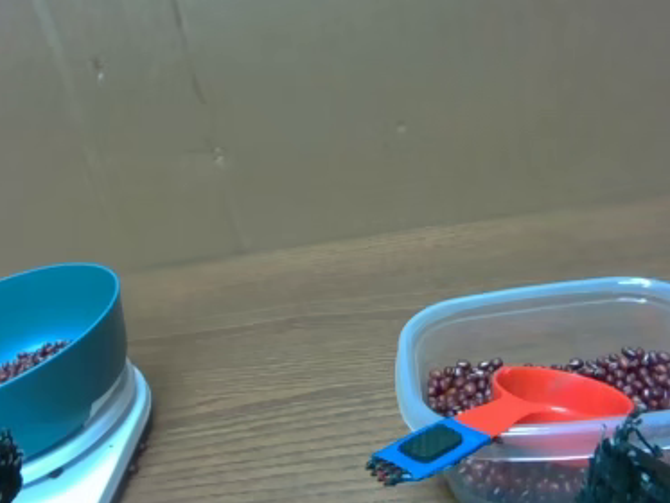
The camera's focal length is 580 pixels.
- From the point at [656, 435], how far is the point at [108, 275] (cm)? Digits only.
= 33.2
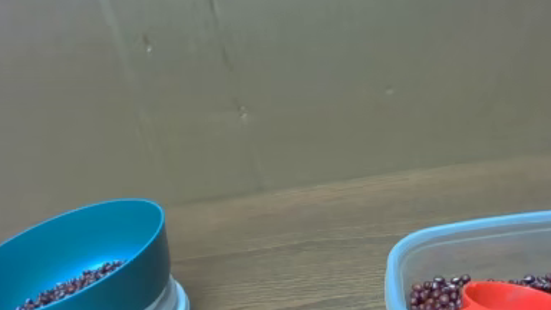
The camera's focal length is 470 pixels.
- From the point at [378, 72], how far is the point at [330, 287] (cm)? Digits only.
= 28.3
